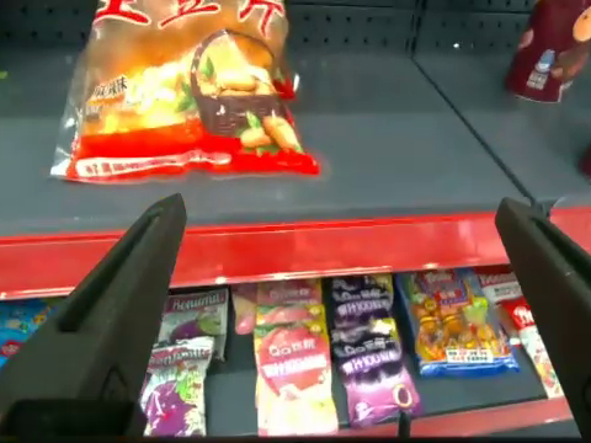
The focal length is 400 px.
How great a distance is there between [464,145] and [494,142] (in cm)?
3.1

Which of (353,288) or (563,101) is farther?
(353,288)

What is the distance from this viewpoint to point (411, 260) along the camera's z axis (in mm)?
286

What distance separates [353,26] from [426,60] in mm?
98

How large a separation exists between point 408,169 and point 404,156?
0.055 feet

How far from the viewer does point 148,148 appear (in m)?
0.29

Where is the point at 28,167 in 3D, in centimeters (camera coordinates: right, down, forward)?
(-19.2, -3.9, 30.2)

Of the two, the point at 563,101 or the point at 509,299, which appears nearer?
the point at 563,101

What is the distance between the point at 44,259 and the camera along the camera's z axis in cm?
25.7

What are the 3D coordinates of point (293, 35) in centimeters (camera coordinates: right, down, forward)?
(-0.1, -22.3, 48.9)

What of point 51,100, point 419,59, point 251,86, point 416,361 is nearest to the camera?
point 251,86

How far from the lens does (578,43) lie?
0.38 metres

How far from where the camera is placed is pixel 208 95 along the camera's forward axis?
280 mm

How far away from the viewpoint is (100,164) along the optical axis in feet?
0.96

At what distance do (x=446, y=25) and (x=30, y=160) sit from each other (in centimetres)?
46.7

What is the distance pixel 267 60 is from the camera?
0.29 meters

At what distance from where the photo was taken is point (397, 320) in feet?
2.24

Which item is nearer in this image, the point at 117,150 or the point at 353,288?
the point at 117,150

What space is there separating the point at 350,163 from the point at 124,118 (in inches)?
6.56

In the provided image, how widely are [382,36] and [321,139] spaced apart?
23.5cm

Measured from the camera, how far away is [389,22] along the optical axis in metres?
0.49

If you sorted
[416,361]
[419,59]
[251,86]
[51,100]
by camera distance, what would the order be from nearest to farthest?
[251,86] → [51,100] → [419,59] → [416,361]

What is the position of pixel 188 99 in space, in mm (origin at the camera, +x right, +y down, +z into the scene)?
(-72, -83, 281)
